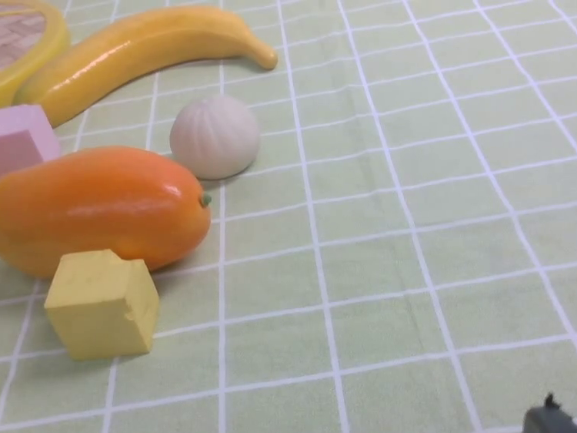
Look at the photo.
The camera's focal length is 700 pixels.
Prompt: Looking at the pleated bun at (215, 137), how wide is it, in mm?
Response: roughly 53 mm

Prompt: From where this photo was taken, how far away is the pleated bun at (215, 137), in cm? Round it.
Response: About 39 cm from the camera.

